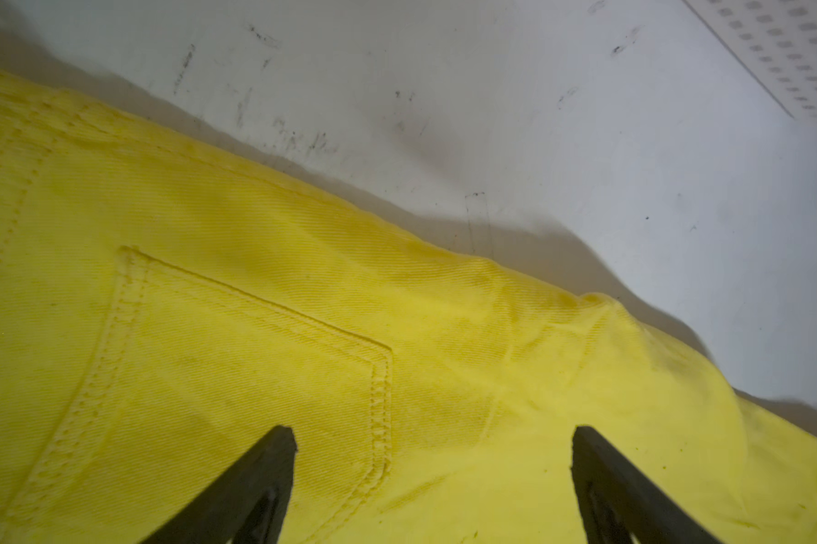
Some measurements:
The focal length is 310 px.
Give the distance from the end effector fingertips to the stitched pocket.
Around 0.111 meters to the stitched pocket.
